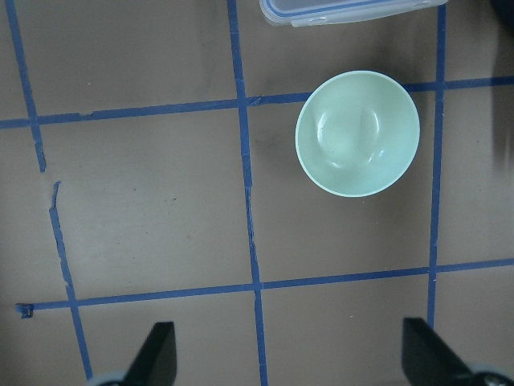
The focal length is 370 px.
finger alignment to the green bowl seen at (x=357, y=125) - Right 0.11 m, up 0.11 m
